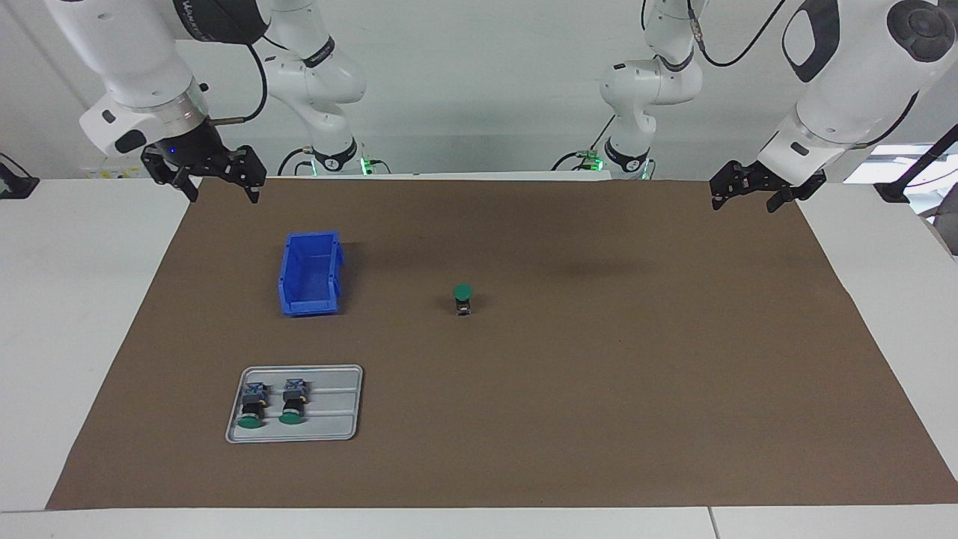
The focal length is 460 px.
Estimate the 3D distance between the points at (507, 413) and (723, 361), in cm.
46.2
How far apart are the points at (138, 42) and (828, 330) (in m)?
1.276
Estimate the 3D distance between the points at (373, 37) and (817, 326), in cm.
151.7
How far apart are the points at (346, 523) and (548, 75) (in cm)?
153.5
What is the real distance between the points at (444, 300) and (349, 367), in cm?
24.4
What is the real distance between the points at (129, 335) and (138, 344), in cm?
3.5
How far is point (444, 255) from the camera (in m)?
1.100
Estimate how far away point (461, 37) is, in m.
1.554
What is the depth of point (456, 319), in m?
0.994
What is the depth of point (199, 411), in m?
0.874
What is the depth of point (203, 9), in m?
0.496
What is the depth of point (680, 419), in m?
0.876
